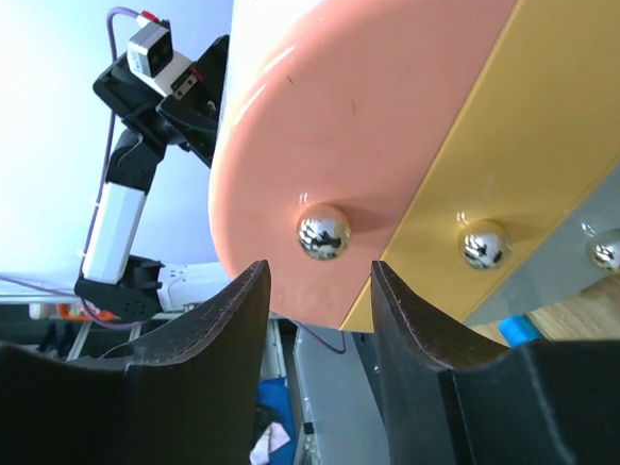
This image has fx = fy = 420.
(1) How far forward must the end effector still travel before its fingertips draw even with the shiny round knob seen at x=323, y=230, in centimetres? A rough figure will do.
Solution: 2 centimeters from the fingertips.
(2) Robot, how far forward along the approach axis is the small knob seen at x=614, y=251 from your fingertips, in centimetres? A rough figure will do.
Solution: I'd say 3 centimeters.
(3) Which way to the small knob seen at x=614, y=251 from the tool tip, left or right?
Solution: Pretty sure it's right.
